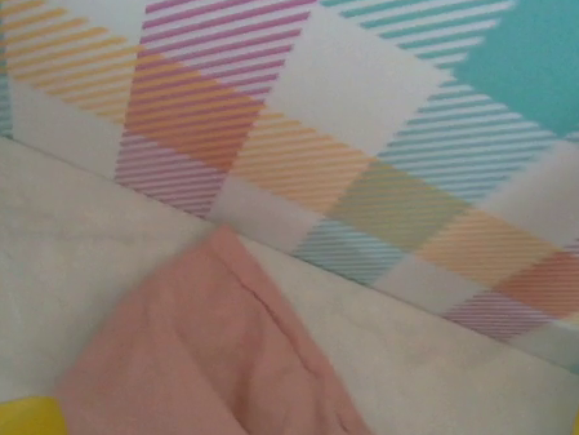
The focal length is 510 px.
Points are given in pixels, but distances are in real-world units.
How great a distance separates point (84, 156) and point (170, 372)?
0.207 m

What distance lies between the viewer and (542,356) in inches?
21.66

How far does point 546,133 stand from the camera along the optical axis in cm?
31.1

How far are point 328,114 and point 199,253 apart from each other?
0.180m

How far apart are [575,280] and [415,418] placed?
0.623 ft

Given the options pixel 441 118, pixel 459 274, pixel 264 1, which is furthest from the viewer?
pixel 459 274

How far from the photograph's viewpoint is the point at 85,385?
13.07 inches

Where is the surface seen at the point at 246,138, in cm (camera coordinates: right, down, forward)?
(-3.1, -5.8, 37.9)

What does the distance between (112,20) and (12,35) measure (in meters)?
0.083

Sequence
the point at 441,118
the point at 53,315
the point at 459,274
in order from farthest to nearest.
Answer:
the point at 459,274
the point at 53,315
the point at 441,118

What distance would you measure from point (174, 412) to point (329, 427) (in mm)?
129

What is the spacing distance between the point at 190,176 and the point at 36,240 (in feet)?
0.431

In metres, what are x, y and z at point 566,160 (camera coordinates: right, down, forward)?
(0.182, -0.037, 0.324)

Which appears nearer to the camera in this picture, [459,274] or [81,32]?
[81,32]

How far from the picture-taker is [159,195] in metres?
0.463

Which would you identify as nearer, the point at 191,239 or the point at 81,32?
the point at 81,32

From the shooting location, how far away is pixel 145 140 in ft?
1.332

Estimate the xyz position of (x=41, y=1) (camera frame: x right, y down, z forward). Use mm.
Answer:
(-153, -133, 323)

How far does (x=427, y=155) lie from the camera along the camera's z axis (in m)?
0.350

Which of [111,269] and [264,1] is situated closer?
[264,1]

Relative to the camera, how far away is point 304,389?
16.40 inches

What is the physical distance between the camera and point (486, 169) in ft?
1.138

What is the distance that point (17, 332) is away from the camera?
1.234 feet
